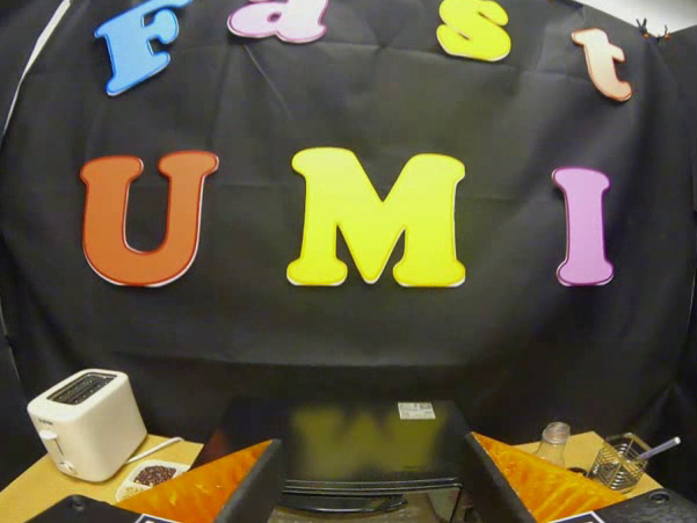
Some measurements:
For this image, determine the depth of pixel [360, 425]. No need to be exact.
The distance between the lens and pixel [360, 425] is 0.40 meters.
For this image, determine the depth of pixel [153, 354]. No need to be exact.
The distance between the lens and pixel [153, 354] is 0.64 meters.
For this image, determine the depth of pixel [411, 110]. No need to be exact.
The distance between the lens and pixel [411, 110] is 0.66 meters.
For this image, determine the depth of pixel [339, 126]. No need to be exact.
The distance between the lens and pixel [339, 126] is 0.67 meters.
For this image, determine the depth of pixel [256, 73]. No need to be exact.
The distance between the lens and pixel [256, 73] is 0.64 meters.
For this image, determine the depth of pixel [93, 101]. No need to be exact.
The distance between the lens and pixel [93, 101] is 0.60 meters.
